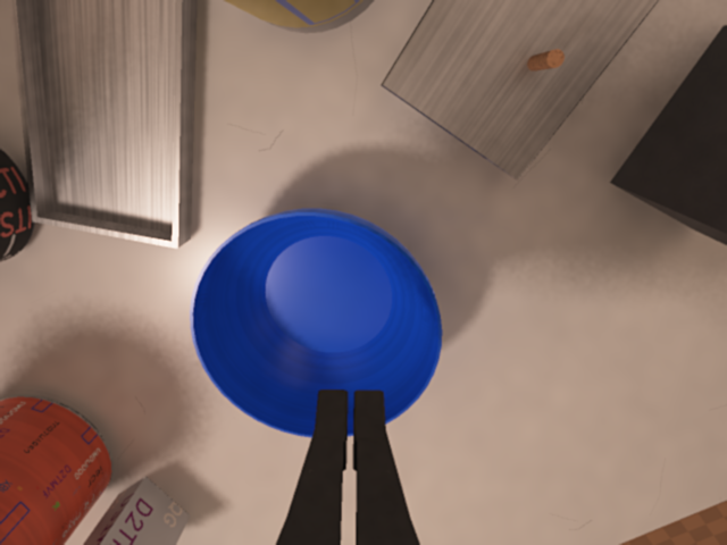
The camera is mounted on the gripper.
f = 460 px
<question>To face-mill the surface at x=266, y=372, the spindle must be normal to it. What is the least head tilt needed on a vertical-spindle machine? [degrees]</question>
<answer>60 deg.</answer>
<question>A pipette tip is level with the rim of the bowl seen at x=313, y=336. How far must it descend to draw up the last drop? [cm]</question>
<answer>3.2 cm.</answer>
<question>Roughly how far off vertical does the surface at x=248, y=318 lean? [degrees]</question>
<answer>40 deg.</answer>
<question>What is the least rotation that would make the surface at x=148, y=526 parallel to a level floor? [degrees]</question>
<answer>90 deg.</answer>
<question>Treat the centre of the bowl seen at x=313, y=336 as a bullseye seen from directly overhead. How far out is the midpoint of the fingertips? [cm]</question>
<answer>1.6 cm.</answer>
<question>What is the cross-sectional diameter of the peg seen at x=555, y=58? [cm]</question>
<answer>0.4 cm.</answer>
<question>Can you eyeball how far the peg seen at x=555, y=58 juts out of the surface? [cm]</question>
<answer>2.0 cm.</answer>
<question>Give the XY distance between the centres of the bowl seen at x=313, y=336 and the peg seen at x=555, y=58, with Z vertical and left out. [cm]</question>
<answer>10.7 cm.</answer>
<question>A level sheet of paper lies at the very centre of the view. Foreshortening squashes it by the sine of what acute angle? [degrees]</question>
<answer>68 deg.</answer>
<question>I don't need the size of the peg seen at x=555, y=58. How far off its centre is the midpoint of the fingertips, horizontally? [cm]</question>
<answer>10.2 cm.</answer>
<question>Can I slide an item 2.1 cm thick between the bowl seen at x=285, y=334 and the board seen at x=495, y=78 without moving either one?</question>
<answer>Yes.</answer>
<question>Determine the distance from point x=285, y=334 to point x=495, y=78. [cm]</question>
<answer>12.2 cm.</answer>
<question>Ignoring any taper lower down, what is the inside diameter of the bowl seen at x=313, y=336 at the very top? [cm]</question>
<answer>8.2 cm.</answer>
